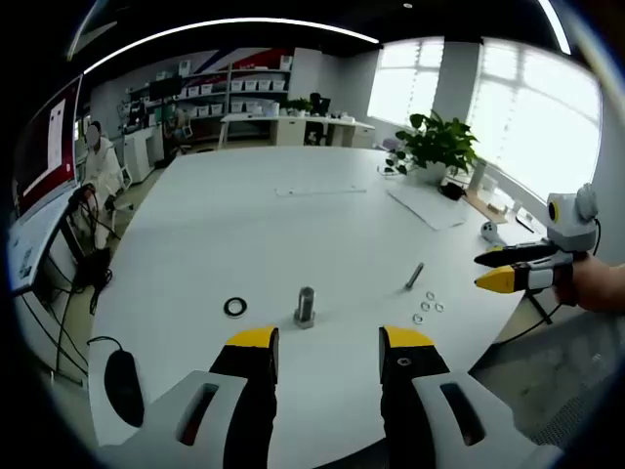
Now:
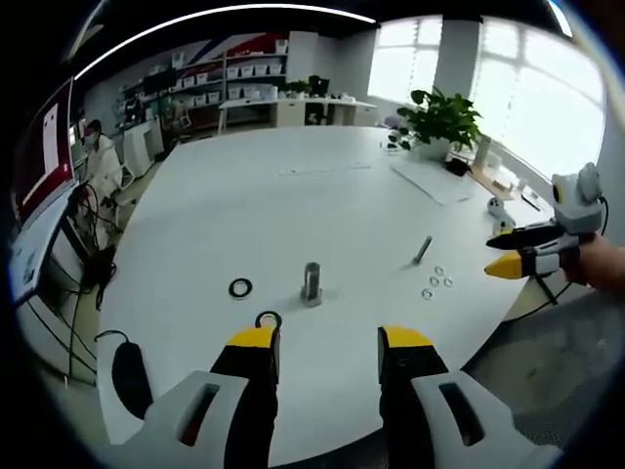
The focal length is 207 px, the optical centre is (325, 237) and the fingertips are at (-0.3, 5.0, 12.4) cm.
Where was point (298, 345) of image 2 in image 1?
[293, 363]
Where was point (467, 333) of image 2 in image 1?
[457, 355]
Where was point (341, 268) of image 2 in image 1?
[334, 291]
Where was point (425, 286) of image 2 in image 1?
[416, 311]
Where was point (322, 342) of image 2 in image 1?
[315, 362]
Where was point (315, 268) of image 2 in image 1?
[310, 292]
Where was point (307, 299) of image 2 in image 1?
[300, 321]
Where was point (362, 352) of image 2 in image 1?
[358, 368]
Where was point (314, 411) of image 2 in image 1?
[311, 424]
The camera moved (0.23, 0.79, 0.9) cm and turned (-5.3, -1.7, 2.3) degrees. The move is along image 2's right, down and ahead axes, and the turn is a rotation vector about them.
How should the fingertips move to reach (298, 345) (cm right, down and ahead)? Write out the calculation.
In image 1: (293, 363)
Lens distortion: too large to triangulate
Estimated depth ≈ 22.8 cm
Right of the camera ≈ -3.3 cm
Down from the camera ≈ 13.2 cm
From the fingertips = (right, down, depth) - fingertips = (-3.3, 13.2, 22.8) - (-0.3, 5.0, 12.4) = (-3.0, 8.2, 10.4) cm
Between the fingers? no
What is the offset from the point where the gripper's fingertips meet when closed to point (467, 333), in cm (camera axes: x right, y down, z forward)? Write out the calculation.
In image 1: (457, 355)
Lens distortion: too large to triangulate
Estimated depth ≈ 24.0 cm
Right of the camera ≈ 22.0 cm
Down from the camera ≈ 14.9 cm
From the fingertips = (right, down, depth) - fingertips = (22.0, 14.9, 24.0) - (-0.3, 5.0, 12.4) = (22.3, 9.9, 11.6) cm
Between the fingers? no
